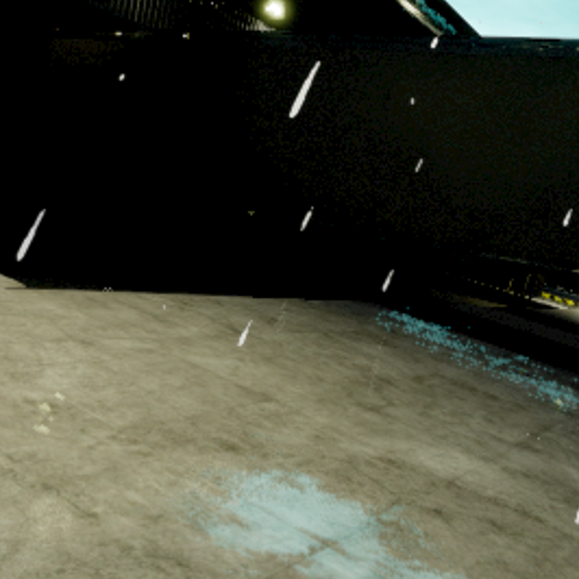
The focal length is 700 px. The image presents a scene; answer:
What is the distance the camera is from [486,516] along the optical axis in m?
3.26

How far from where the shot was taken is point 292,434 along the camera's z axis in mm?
3823

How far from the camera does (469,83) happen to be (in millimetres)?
9505

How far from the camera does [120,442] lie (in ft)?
10.5

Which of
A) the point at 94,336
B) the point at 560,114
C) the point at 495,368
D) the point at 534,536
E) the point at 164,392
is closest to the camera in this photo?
the point at 534,536

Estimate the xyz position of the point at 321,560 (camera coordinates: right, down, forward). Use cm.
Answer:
(12, 102, 251)

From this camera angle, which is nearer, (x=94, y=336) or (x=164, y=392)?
(x=164, y=392)

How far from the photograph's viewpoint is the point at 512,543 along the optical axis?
9.92ft

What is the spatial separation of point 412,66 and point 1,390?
8.04m

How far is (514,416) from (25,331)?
12.0 feet

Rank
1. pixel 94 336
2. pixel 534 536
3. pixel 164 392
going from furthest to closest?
pixel 94 336 → pixel 164 392 → pixel 534 536

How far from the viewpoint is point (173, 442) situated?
333cm

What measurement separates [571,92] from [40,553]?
27.7 ft

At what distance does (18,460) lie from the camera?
2808mm

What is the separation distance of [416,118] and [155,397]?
7163mm

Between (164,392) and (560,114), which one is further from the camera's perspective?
(560,114)

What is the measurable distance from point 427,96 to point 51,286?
5.60 meters

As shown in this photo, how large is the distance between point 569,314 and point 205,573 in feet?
57.7

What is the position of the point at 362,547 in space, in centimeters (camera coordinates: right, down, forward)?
(30, 105, 268)

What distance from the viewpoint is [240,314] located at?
6859 millimetres

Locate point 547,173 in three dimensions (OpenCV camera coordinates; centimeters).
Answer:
(331, -144, 883)

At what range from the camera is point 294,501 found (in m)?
2.97
